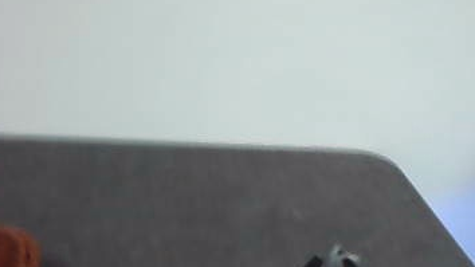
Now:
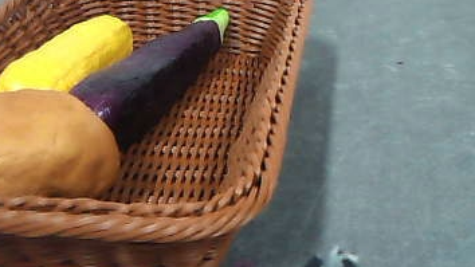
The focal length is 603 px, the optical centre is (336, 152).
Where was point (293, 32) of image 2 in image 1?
out of view
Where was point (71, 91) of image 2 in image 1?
out of view
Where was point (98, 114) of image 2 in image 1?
out of view
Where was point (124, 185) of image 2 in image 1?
out of view
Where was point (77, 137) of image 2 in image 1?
out of view
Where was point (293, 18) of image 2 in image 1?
out of view
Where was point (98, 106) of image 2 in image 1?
out of view
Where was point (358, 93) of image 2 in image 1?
out of view
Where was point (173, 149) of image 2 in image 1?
out of view
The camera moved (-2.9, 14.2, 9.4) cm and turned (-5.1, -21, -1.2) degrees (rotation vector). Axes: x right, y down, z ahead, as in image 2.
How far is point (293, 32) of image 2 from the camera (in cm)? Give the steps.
Same point in image 1: out of view, so can't triangulate
Depth by eye ~ 37.3 cm
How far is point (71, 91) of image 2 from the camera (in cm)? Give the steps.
Same point in image 1: out of view, so can't triangulate
Depth by eye ~ 32.1 cm
